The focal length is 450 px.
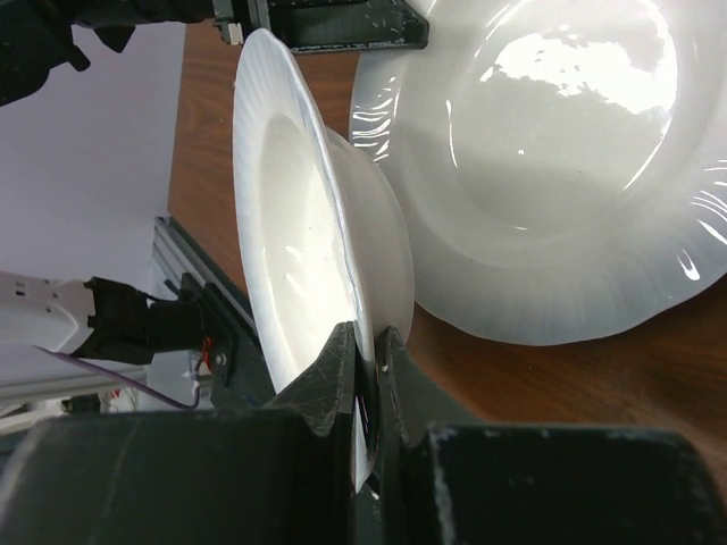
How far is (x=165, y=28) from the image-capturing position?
64.7 centimetres

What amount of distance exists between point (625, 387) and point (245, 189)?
0.205 m

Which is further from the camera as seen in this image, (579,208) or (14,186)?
(14,186)

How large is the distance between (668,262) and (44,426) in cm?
18.4

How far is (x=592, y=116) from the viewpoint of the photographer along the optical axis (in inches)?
7.63

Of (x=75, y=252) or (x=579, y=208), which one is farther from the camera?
(x=75, y=252)

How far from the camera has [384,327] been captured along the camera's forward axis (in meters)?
0.132

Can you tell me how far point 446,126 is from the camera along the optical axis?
253 millimetres

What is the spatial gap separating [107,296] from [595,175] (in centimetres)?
48.8

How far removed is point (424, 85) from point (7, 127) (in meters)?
0.638

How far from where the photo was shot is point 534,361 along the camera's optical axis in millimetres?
225

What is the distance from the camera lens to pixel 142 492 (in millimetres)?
30

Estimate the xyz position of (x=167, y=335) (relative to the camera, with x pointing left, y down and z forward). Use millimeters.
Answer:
(242, 66, 525)

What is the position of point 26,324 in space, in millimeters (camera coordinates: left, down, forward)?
(326, 42, 416)

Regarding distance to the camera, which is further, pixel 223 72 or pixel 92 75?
pixel 92 75

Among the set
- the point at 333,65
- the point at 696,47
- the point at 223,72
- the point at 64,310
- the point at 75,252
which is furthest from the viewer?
the point at 75,252

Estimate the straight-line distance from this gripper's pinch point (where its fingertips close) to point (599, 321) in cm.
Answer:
9.7

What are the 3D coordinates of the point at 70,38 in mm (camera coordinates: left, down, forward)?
(168, -134, 245)

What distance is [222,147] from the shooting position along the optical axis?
549 millimetres

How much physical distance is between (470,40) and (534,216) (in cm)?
10.4

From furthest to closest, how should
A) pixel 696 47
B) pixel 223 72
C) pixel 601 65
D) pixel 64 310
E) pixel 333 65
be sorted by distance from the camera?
pixel 223 72 → pixel 64 310 → pixel 333 65 → pixel 601 65 → pixel 696 47

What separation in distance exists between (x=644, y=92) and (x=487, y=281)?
0.102m

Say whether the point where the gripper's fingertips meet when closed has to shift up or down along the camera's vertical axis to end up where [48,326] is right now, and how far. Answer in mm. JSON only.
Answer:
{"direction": "down", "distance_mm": 27}

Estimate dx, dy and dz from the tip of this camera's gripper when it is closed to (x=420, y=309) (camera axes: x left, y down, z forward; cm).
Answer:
(-3.2, 0.1, 13.7)

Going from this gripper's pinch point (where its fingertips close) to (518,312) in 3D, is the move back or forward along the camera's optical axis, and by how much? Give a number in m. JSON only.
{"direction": "forward", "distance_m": 0.057}

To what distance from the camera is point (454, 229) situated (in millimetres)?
242

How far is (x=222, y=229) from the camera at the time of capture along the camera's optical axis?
0.548 metres
